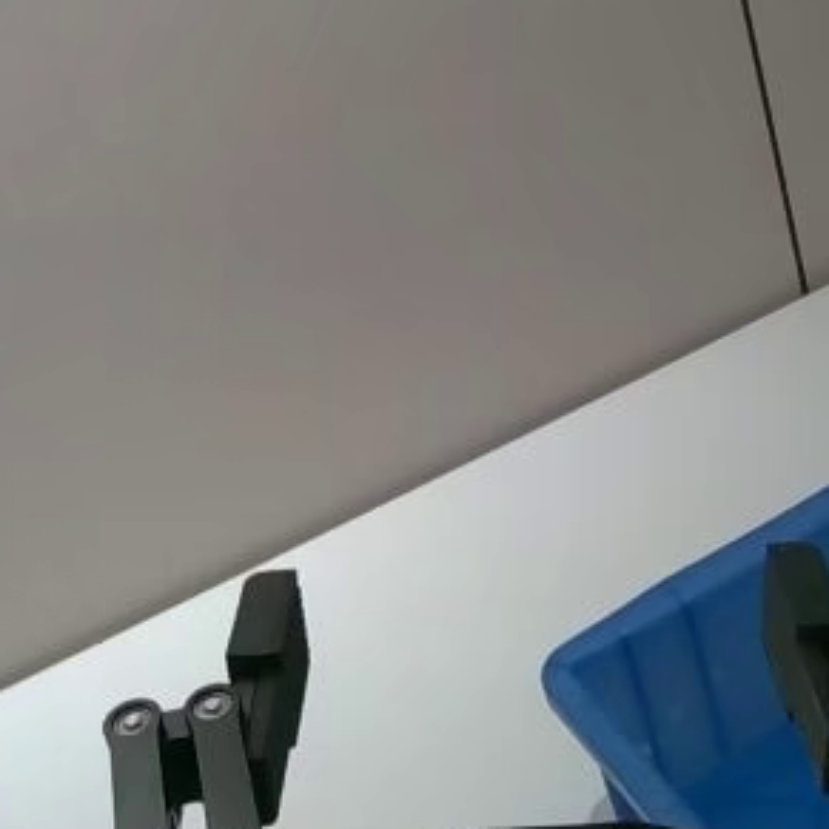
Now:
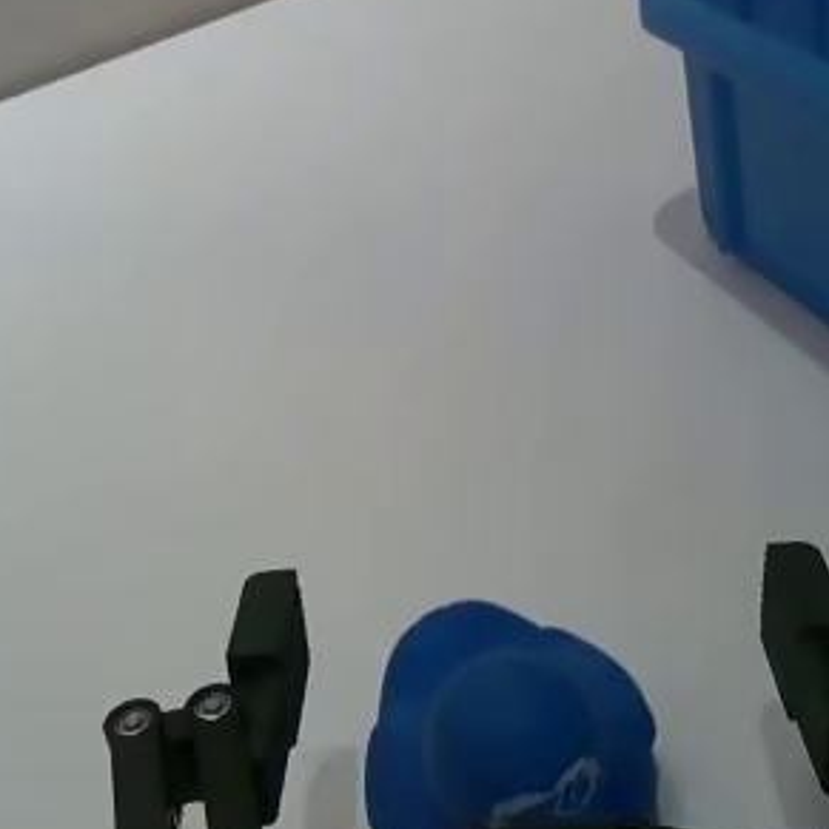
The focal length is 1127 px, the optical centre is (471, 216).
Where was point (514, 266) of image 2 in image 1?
out of view
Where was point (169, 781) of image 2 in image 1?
on the gripper
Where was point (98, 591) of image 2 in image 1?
out of view
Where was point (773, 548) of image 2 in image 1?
out of view
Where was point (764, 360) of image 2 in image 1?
out of view
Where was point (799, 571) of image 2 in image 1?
on the gripper
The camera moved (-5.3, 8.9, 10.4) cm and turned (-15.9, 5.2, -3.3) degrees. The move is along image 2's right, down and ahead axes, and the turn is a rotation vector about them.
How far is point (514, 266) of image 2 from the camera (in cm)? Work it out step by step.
Match in image 1: out of view, so can't triangulate
Estimated depth ≈ 29.7 cm
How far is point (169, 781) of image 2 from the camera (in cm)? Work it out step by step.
Match in image 1: it moves with the camera, so can't triangulate
Estimated depth ≈ 14.6 cm
